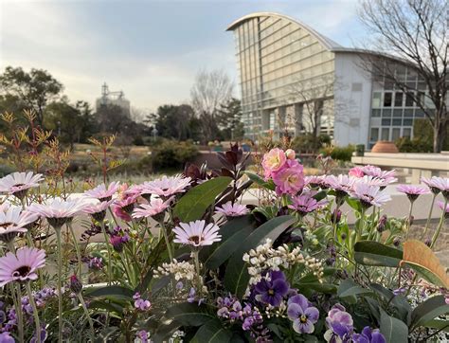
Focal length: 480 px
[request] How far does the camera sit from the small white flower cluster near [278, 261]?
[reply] Approximately 66.1 centimeters.
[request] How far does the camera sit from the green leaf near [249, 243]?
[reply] Approximately 69.2 centimeters.
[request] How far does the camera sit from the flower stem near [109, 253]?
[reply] Approximately 72.0 centimeters.
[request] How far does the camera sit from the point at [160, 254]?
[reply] Approximately 71.3 centimeters.
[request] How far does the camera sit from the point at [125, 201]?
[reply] Approximately 71.8 centimeters.
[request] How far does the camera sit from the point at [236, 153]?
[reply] Approximately 75.4 centimeters.
